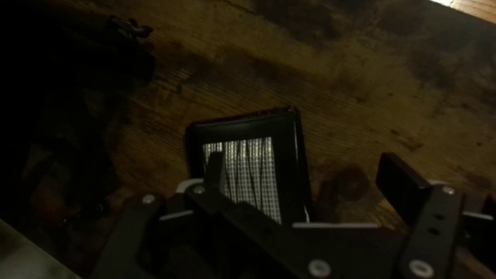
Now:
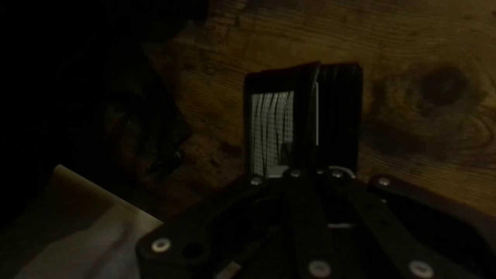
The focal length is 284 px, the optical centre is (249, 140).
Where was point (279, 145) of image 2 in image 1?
moved
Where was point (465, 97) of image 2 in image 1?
[367, 196]
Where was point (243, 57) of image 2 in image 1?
[181, 123]
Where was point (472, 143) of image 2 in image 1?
hidden
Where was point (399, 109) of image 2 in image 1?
[314, 197]
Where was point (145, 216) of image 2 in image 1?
[57, 264]
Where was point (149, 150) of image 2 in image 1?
[73, 196]
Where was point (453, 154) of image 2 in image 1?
hidden
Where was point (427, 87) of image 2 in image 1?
[337, 182]
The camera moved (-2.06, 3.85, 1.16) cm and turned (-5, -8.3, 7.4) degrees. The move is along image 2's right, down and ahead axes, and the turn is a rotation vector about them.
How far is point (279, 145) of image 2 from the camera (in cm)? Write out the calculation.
In image 1: it moved, so can't triangulate
Estimated depth ≈ 16.6 cm
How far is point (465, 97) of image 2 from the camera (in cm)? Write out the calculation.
In image 1: (367, 196)
Lens distortion: small
With the camera's turn undone = (367, 196) rotated by (5, 8.3, -7.4) degrees = (422, 155)
Shift in y = 155 − 97 = 58 px
Pixels from centre = 155 − 140 = 15 px
Depth = (focal length × move down − pixels from centre × move ahead) ÷ shift = (284 × 3.85 − 15 × 1.16) ÷ 58 = (1093.4 − 17.4) ÷ 58 = 1076 ÷ 58 = 18.6 cm
